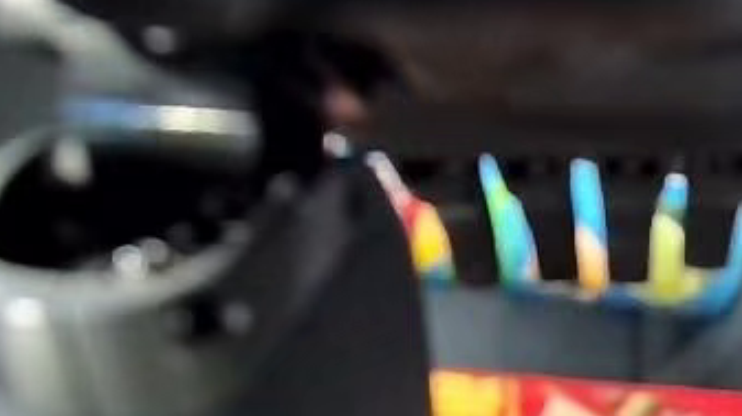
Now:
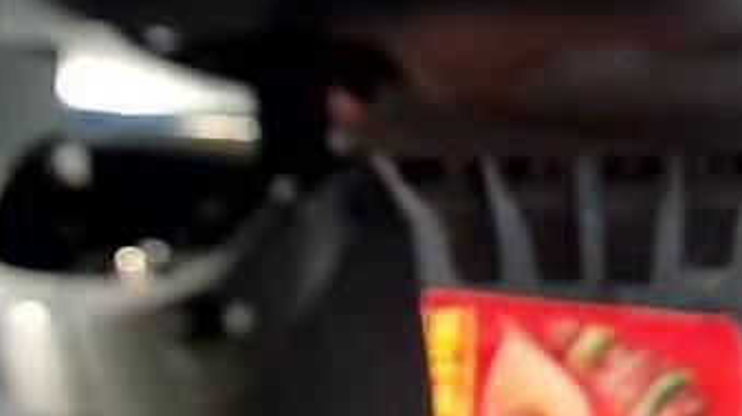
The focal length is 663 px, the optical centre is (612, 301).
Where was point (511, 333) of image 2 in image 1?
[556, 394]
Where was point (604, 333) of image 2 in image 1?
[653, 398]
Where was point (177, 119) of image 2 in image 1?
moved
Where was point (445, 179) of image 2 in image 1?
on the gripper
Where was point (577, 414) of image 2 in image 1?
out of view
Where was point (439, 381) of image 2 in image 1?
out of view
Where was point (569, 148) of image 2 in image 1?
on the gripper
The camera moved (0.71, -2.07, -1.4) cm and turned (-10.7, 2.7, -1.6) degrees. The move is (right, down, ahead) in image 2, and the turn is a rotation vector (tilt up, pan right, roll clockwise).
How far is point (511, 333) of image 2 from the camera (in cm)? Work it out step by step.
Match in image 1: (556, 394)
Lens distortion: small
Corrected for the turn = (556, 394) rotated by (10.7, -2.7, 1.6) degrees = (524, 268)
Shift in y = 268 - 333 = -65 px
Pixels from centre = 268 - 301 = -33 px
Depth = (focal length * move down - pixels from centre * move ahead) / shift = (663 * (-2.07) - (-33) * (-1.4)) / (-65) = (-1372.41 - 46.2) / (-65) = -1418.61 / (-65) = 21.8 cm
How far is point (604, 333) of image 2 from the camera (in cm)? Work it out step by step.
Match in image 1: (653, 398)
Lens distortion: small
Corrected for the turn = (653, 398) rotated by (10.7, -2.7, 1.6) degrees = (620, 274)
Shift in y = 274 - 333 = -59 px
Pixels from centre = 274 - 301 = -27 px
Depth = (focal length * move down - pixels from centre * move ahead) / shift = (663 * (-2.07) - (-27) * (-1.4)) / (-59) = (-1372.41 - 37.8) / (-59) = -1410.21 / (-59) = 23.9 cm
